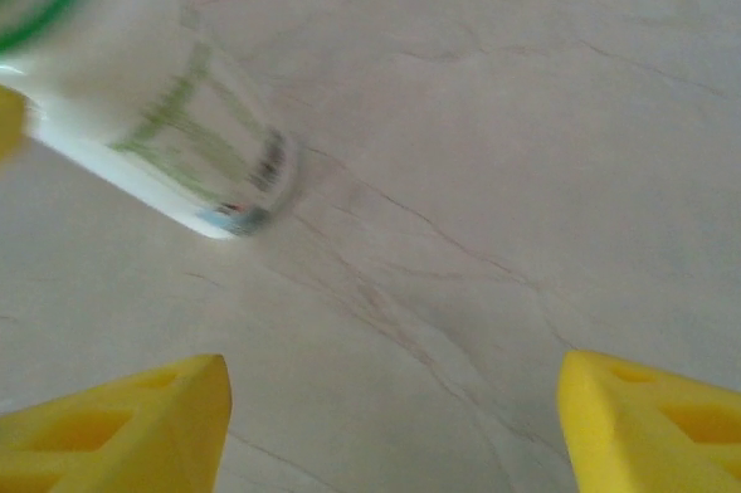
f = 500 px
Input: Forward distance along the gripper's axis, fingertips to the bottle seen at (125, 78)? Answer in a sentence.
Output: Counting only the direction the gripper points, the bottle seen at (125, 78) is ahead of the jaw tips by 37 mm.
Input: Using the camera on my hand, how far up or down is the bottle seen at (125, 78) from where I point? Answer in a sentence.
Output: According to the wrist camera, the bottle seen at (125, 78) sits relative to the claw's center line at 48 mm up.
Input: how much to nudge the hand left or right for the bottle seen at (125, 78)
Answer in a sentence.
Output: Laterally, the bottle seen at (125, 78) lies away from the gripper tips by 57 mm to the left.
